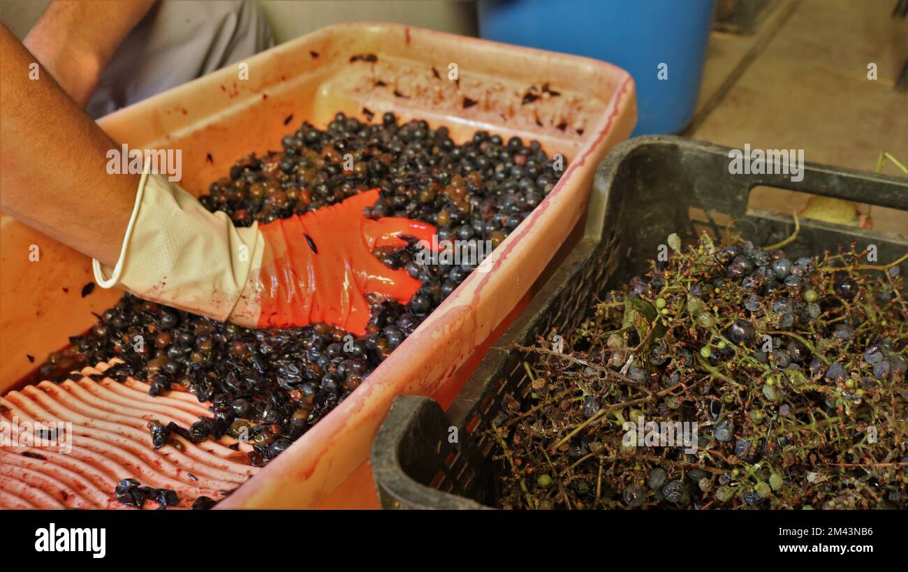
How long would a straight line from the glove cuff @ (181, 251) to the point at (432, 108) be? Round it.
~35 centimeters.
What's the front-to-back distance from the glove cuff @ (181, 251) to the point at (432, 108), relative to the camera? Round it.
~25 centimeters.
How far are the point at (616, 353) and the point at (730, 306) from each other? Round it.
~10 centimeters.
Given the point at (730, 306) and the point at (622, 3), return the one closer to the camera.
The point at (730, 306).
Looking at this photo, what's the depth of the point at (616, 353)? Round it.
~65 centimeters.
